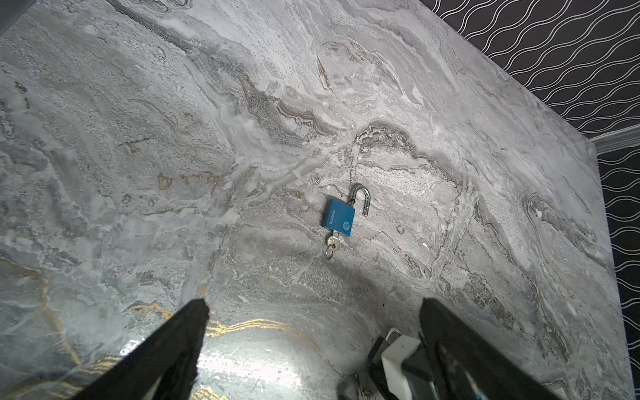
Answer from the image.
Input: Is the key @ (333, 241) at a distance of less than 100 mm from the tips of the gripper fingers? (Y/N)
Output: N.
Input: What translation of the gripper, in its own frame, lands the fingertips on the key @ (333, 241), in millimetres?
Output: 26 mm to the right, 93 mm down, 160 mm forward.
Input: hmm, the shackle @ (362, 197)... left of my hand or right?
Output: Right.
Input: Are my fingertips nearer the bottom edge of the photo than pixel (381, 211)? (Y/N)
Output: Y.
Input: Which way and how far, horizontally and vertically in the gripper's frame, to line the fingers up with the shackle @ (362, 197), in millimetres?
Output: 69 mm to the right, 64 mm down.
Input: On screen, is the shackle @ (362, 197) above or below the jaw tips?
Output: Above.
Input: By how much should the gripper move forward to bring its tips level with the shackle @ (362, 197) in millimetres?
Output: Roughly 211 mm.
